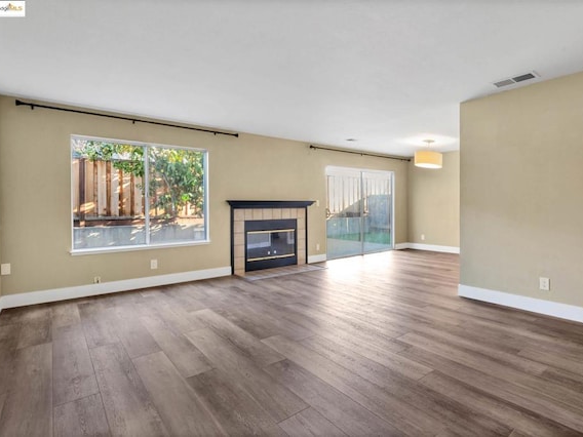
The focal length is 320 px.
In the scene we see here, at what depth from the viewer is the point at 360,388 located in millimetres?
2059

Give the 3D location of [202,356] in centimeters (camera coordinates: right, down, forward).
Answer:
(-70, 110, 257)

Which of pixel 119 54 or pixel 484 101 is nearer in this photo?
pixel 119 54

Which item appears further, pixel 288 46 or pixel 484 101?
pixel 484 101

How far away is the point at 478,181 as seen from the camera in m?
3.89

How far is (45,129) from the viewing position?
4071mm

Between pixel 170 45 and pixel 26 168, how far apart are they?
2670 millimetres

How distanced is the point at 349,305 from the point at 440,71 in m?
2.70

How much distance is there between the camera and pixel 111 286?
4496 millimetres

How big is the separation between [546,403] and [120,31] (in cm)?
380

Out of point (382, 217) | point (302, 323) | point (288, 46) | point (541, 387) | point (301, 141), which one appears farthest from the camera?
point (382, 217)

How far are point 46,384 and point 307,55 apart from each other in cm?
316

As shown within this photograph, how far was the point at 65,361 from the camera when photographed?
2.55m

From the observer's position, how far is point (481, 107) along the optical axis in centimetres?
383

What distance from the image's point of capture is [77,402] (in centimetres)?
201

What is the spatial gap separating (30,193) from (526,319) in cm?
578

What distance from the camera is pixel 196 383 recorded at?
219 centimetres

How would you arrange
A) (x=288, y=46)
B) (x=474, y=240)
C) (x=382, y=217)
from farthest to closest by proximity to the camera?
(x=382, y=217), (x=474, y=240), (x=288, y=46)

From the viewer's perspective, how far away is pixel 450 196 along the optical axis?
308 inches

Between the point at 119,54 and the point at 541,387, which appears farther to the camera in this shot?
the point at 119,54

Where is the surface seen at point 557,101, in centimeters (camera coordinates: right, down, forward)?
(278, -122, 324)

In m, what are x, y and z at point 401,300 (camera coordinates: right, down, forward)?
(1.39, 1.02, 3.97)

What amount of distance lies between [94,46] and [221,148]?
9.25 feet
